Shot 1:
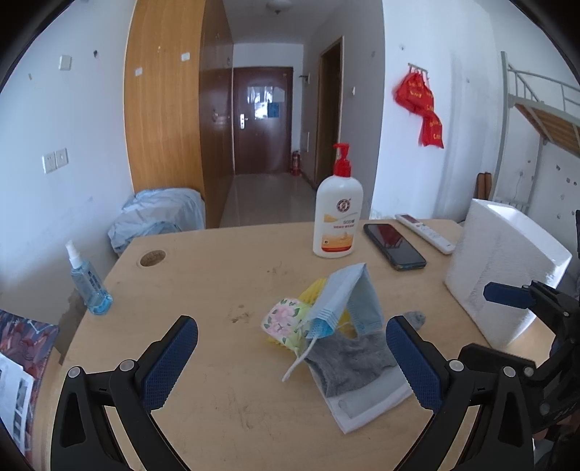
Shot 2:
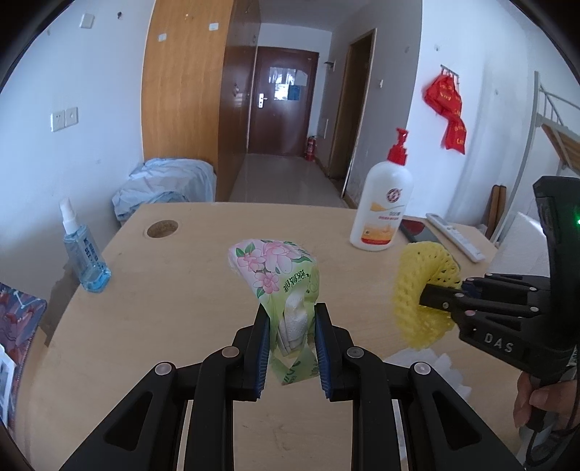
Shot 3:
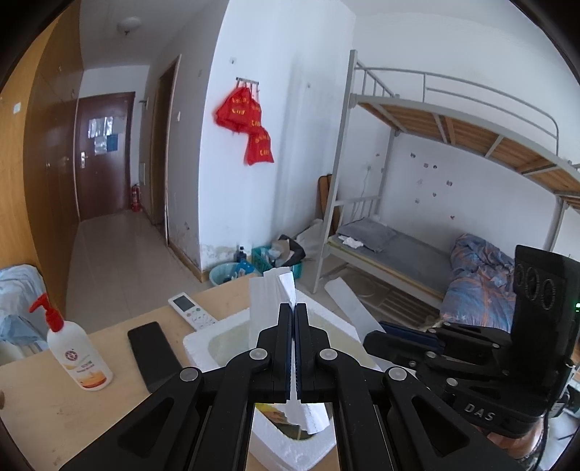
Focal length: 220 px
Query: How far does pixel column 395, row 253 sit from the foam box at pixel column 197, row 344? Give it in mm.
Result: 1612
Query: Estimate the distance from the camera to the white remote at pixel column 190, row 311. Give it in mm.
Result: 434
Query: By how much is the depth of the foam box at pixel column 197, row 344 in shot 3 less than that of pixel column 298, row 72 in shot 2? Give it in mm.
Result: 2642
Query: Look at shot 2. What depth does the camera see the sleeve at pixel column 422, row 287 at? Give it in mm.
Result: 144
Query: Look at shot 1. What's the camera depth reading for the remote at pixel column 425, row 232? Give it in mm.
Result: 464
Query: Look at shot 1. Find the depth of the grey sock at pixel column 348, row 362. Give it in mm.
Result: 203
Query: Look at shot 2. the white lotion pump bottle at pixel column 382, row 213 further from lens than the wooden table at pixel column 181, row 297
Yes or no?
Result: yes
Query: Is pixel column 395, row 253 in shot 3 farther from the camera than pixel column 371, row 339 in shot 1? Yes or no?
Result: yes
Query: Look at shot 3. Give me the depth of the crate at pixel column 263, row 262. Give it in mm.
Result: 1900
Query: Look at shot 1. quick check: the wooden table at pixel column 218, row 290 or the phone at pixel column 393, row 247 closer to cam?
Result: wooden table
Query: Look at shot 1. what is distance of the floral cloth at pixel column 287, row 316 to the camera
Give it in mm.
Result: 238
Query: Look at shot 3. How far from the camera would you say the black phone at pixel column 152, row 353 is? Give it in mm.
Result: 320
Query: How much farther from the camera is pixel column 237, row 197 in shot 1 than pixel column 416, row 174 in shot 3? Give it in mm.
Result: 1025
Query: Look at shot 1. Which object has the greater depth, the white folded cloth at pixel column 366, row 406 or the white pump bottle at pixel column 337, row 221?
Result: white pump bottle
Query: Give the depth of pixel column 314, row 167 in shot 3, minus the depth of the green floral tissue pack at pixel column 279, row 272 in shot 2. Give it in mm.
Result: 2065
